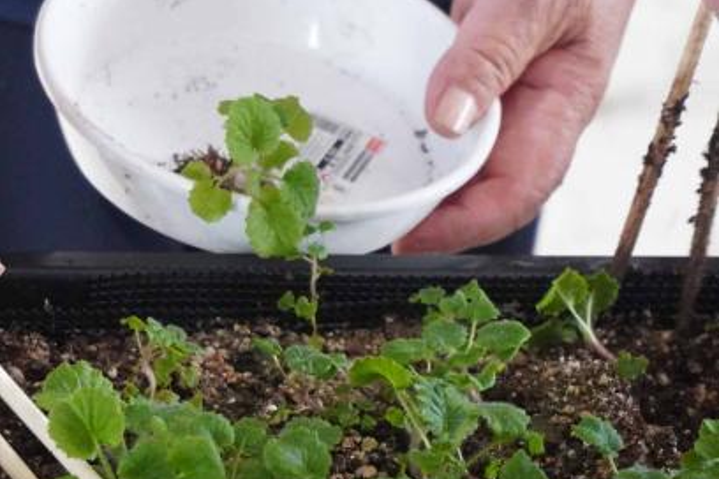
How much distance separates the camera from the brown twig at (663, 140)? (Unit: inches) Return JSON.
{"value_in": 29.9}

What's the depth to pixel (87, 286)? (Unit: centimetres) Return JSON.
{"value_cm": 80.4}

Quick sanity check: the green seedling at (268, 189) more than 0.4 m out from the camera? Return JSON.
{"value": true}

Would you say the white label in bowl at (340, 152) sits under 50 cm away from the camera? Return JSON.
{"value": false}

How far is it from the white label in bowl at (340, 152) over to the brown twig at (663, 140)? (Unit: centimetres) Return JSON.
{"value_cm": 18.9}

